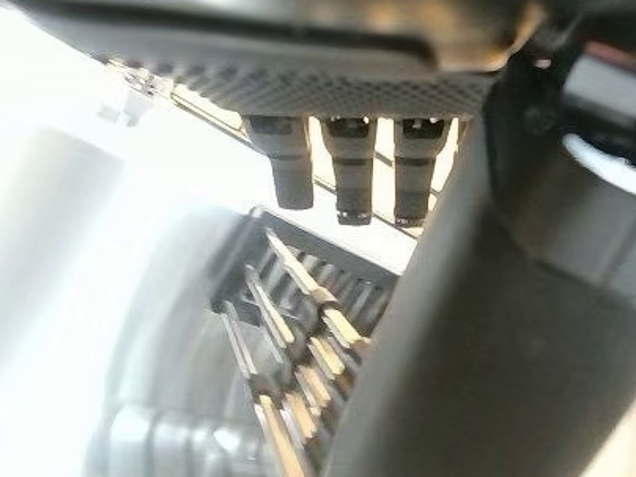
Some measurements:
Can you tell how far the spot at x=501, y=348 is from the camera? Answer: 0.058 metres
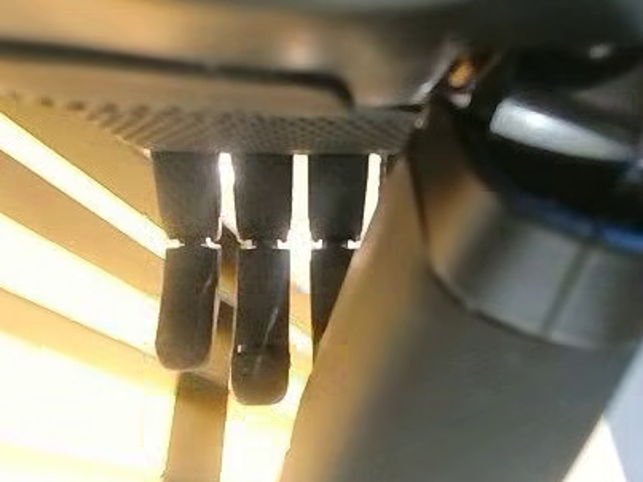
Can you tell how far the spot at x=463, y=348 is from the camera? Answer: 0.060 metres
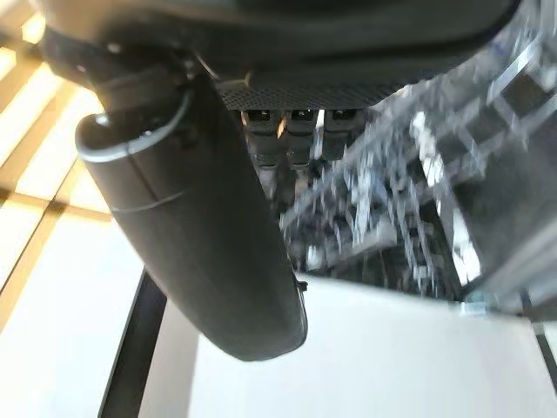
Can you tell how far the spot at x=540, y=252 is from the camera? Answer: 0.311 metres
